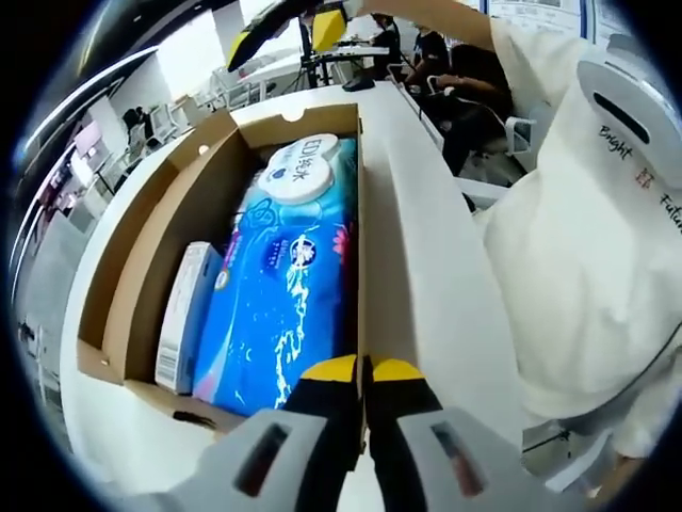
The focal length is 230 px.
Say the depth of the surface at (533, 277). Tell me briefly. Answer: The depth at the surface at (533, 277) is 0.17 m.
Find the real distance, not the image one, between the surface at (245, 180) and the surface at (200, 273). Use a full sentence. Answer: The distance of the surface at (245, 180) from the surface at (200, 273) is about 0.15 m.
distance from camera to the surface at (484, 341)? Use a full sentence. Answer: The range from the camera to the surface at (484, 341) is 0.15 m.
